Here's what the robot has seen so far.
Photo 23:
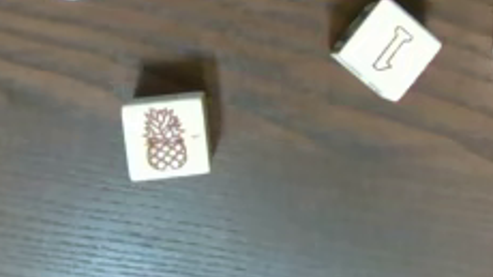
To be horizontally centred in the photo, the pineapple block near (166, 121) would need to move right.
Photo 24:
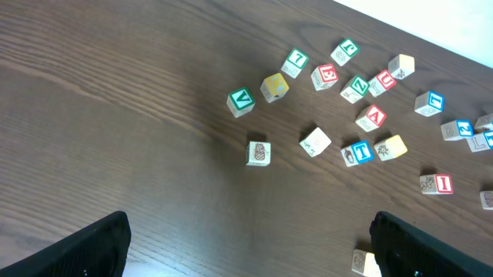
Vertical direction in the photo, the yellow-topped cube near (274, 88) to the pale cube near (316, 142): down.
